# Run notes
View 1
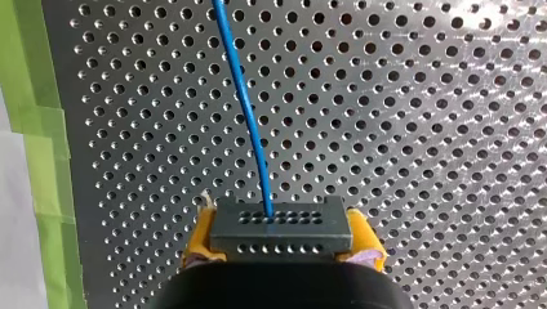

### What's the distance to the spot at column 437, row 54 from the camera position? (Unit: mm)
roughly 294 mm

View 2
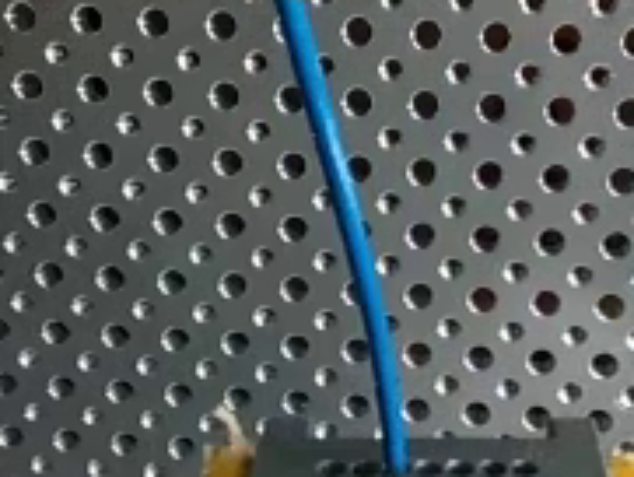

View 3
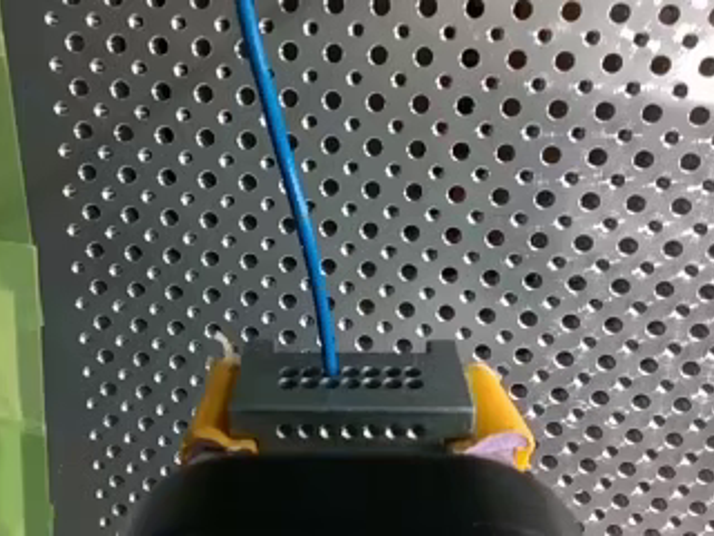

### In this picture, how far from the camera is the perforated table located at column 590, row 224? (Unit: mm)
roughly 316 mm

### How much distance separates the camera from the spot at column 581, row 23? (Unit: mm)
roughly 291 mm

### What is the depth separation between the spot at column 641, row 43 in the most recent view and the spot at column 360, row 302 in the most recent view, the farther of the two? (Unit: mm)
roughly 47 mm

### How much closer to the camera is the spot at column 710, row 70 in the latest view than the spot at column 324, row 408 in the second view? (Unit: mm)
57 mm

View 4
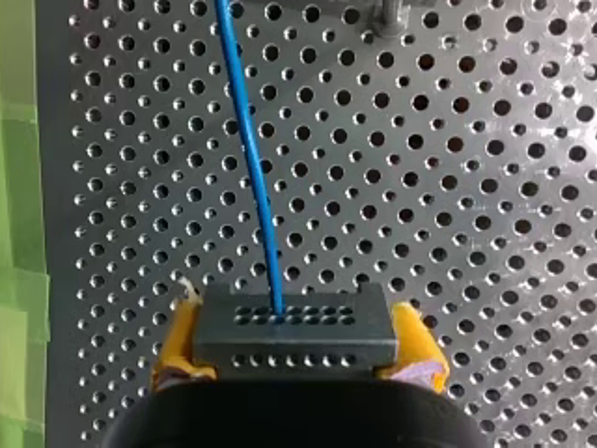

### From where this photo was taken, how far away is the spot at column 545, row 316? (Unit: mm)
roughly 310 mm

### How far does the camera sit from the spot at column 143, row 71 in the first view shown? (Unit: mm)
roughly 315 mm

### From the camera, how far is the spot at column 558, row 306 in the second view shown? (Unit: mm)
roughly 328 mm

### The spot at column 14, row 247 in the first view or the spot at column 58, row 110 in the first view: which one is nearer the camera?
the spot at column 58, row 110 in the first view

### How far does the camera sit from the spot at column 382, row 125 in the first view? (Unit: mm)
roughly 322 mm

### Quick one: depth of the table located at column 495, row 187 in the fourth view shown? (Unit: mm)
roughly 302 mm

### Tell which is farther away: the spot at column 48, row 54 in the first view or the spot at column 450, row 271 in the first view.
the spot at column 450, row 271 in the first view

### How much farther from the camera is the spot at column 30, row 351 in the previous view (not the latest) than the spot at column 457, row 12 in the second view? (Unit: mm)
59 mm

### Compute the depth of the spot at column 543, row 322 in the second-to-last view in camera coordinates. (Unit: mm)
roughly 333 mm

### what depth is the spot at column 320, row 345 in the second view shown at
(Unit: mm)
roughly 343 mm

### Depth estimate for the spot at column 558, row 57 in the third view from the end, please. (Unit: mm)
roughly 304 mm

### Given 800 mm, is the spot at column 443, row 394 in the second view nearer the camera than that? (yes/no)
yes

